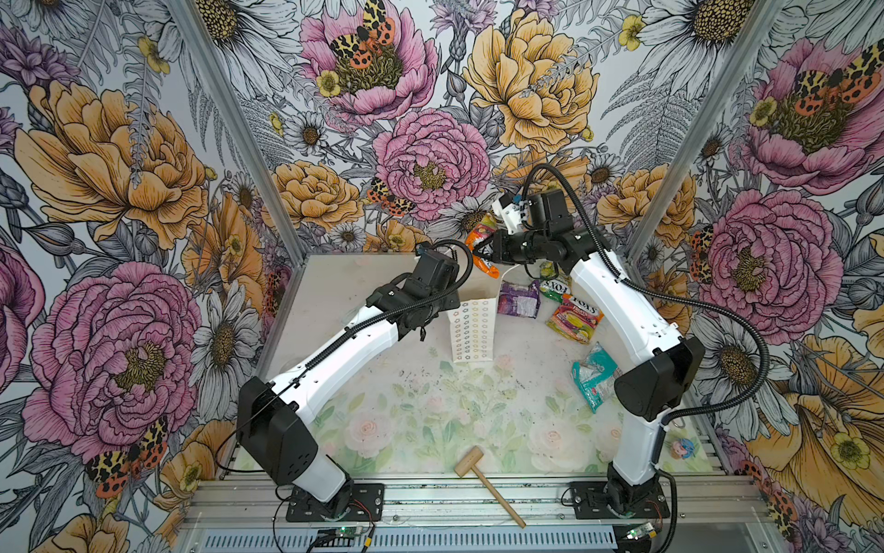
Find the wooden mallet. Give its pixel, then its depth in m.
(470, 460), 0.793 m
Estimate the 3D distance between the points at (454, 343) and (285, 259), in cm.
69.3
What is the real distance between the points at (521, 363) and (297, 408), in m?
0.675
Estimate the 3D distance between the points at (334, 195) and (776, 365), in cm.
119.0
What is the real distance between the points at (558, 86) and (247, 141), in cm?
81.0
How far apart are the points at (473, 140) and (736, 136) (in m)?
0.631
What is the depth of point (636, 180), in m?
1.055
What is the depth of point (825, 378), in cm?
63.6
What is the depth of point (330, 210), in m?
1.135
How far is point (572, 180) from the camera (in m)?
1.036
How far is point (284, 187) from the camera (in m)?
1.069
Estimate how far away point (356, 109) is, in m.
0.898
